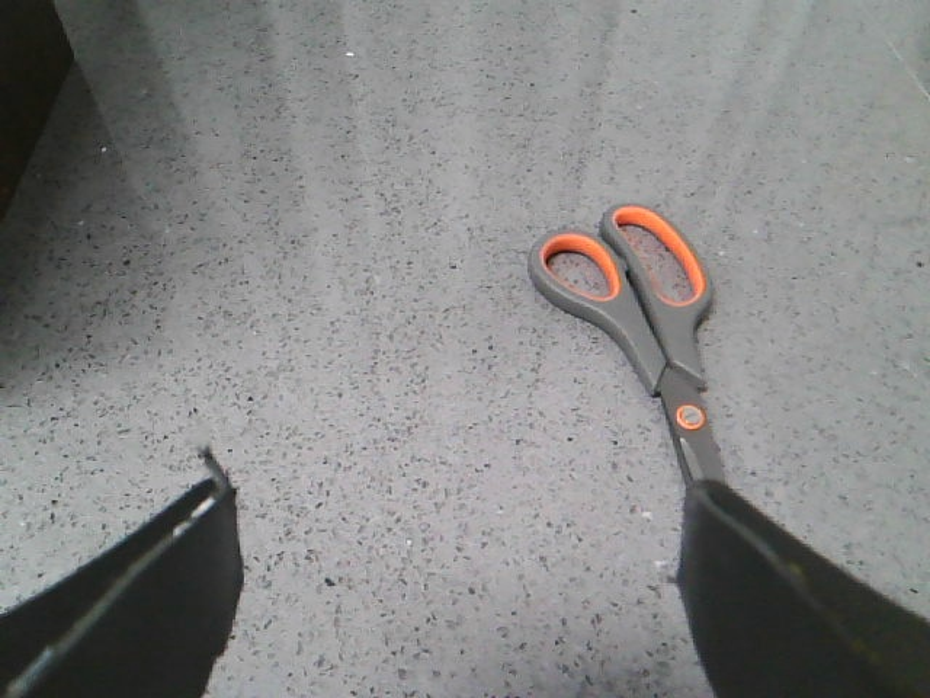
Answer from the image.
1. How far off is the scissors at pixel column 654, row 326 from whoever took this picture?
It's 30.9 cm away.
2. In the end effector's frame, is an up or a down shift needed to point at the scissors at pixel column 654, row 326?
It's down in the gripper's frame.
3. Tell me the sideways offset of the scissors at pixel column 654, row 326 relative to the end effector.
About 8.2 cm to the right, I think.
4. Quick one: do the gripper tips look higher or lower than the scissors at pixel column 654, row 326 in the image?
The gripper tips are lower in the image.
